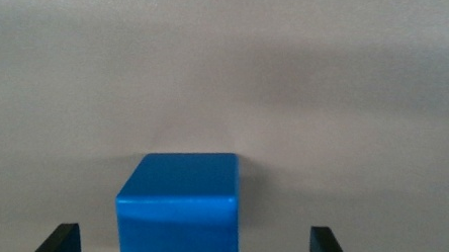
Q1. how far sideways is the blue block from the tool tip
(in cm)
A1. 0.8 to the left

Q2. Guess how far the blue block is from the lens. (in cm) Digits only.
A2. 15.5

Q3. Up or down from the gripper's aim in the wrist cam: how far to the blue block in cm?
A3. 1.8 up

